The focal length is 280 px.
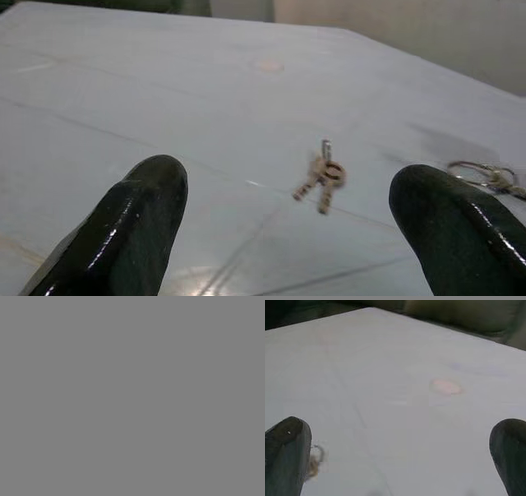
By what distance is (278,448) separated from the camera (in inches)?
2.80

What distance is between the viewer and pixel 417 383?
0.444 m

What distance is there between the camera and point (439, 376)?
48.7cm

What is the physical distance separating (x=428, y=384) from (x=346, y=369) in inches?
5.21

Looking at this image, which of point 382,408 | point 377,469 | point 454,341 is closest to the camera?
point 377,469

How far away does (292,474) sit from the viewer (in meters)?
0.078

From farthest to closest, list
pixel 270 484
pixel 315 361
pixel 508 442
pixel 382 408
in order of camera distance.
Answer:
pixel 315 361 > pixel 382 408 > pixel 508 442 > pixel 270 484

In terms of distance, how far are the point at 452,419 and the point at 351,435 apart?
0.444 ft

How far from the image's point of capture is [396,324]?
866mm

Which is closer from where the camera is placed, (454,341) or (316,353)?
(316,353)

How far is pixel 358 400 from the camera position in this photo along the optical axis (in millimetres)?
365

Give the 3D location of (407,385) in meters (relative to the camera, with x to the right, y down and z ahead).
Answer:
(0.018, -0.018, 0.433)

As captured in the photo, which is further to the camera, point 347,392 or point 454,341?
point 454,341

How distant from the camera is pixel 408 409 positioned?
0.366 metres

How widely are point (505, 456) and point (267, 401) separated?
12.08 inches

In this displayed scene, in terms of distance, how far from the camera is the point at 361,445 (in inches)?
11.16

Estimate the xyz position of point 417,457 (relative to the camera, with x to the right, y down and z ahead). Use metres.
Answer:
(0.021, 0.059, 0.280)

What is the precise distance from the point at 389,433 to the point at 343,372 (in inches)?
6.63

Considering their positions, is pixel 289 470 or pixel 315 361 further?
pixel 315 361

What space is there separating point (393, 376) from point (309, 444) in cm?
36.0

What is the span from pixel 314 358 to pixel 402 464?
0.284 metres

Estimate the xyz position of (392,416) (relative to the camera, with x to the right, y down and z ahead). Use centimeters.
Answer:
(-0.4, 2.3, 34.4)

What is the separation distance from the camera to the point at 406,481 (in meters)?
0.247
